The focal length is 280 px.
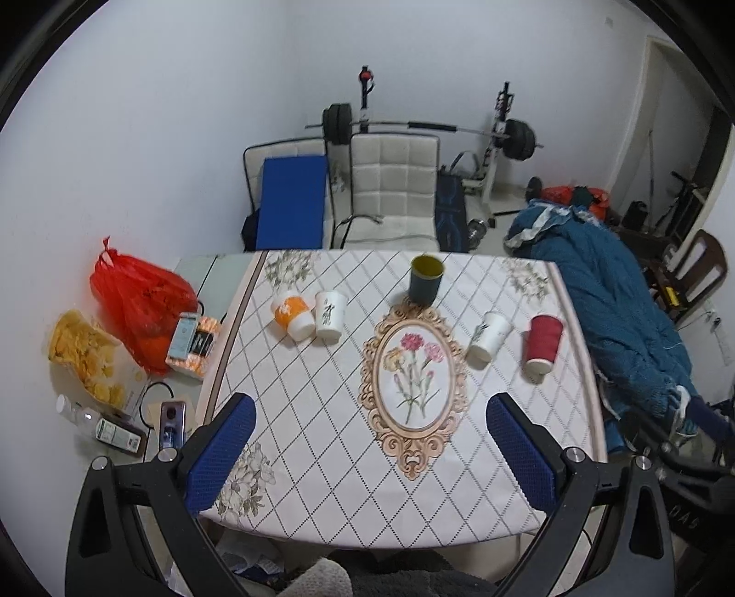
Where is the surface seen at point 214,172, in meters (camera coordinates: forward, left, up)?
(0.879, 0.598, 0.534)

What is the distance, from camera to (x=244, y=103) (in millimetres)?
929

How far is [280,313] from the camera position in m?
0.553

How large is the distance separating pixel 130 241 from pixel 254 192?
30.09 inches

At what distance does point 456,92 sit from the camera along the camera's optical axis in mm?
1548

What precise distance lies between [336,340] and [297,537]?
40.3 centimetres

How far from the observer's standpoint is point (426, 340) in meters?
0.581

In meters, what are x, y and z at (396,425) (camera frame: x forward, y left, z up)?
(0.479, -0.049, -0.207)

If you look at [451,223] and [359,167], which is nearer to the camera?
[359,167]

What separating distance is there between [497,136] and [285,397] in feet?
6.694

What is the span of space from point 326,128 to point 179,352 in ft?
5.448

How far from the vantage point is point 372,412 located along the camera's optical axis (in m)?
0.494

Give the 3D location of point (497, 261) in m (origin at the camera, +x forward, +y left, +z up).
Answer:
(0.716, -0.353, 0.137)

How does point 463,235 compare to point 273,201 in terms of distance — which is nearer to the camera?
point 273,201

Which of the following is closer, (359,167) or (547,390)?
(547,390)

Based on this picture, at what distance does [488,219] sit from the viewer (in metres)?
1.948

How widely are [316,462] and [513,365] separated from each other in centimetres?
43.8

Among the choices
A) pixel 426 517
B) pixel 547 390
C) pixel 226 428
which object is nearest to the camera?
pixel 226 428

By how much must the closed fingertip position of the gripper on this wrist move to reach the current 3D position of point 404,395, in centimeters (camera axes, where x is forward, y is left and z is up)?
(38.2, -6.6, -12.4)

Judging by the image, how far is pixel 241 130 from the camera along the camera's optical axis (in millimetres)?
987

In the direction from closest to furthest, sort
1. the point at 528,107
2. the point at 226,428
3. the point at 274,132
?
1. the point at 226,428
2. the point at 274,132
3. the point at 528,107

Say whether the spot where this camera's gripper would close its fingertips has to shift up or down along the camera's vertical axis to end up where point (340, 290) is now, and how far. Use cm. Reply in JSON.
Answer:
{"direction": "up", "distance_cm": 8.4}

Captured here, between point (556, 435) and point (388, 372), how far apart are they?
38.1cm

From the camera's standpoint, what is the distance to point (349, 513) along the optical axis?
1.263ft

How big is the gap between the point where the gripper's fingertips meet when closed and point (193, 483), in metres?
0.089

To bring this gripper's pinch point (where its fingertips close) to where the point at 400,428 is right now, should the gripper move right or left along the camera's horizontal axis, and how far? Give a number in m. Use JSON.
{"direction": "right", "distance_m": 0.056}

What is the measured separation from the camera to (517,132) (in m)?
1.440
